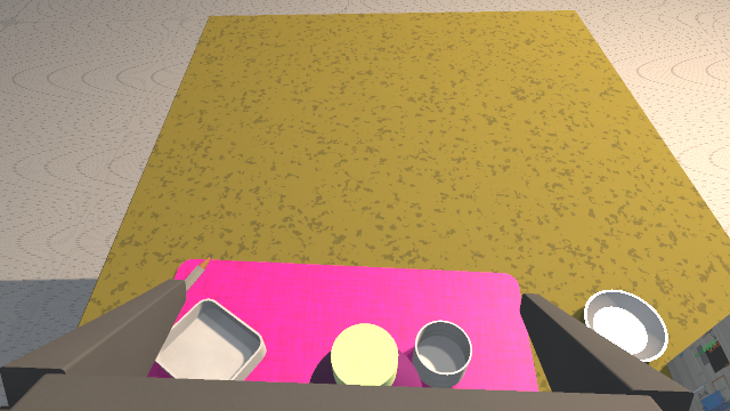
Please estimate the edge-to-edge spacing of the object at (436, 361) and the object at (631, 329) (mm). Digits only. 106
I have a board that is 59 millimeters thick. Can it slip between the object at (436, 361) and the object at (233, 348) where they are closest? Yes.
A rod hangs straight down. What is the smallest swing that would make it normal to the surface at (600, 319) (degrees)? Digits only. 2
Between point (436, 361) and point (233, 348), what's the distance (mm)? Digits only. 168
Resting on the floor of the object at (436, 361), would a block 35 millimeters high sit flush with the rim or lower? No.
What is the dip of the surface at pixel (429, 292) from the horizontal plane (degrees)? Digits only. 0
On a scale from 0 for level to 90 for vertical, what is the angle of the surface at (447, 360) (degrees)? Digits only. 0
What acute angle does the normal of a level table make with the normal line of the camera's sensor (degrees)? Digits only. 41
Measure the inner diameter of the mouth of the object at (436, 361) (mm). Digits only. 41
